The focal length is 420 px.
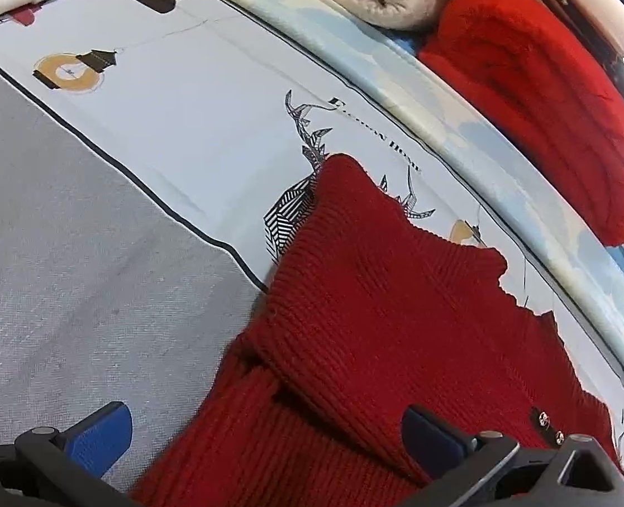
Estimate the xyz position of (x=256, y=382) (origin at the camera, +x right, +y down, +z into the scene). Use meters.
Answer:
(-0.027, 0.063, 0.196)

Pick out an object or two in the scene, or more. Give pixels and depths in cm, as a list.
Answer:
- red sweater (393, 324): 26.6 cm

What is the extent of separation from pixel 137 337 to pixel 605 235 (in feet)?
2.85

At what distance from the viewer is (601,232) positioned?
0.70 m

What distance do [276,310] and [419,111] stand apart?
425 mm

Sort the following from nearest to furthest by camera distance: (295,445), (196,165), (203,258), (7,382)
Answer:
1. (7,382)
2. (295,445)
3. (203,258)
4. (196,165)

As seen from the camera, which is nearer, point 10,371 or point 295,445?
point 10,371

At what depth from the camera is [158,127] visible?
28.8 centimetres

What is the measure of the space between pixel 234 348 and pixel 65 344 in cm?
9.2

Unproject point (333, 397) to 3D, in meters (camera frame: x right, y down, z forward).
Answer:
(0.012, 0.076, 0.210)

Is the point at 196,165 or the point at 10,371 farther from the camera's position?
the point at 196,165

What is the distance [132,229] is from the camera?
23.3cm

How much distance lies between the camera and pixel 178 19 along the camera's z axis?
15.39 inches

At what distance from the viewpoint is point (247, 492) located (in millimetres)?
173

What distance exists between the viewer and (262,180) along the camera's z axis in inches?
12.26

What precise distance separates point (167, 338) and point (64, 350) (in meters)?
0.06

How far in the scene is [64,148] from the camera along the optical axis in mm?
237

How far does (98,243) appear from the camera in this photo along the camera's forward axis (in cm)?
21.6
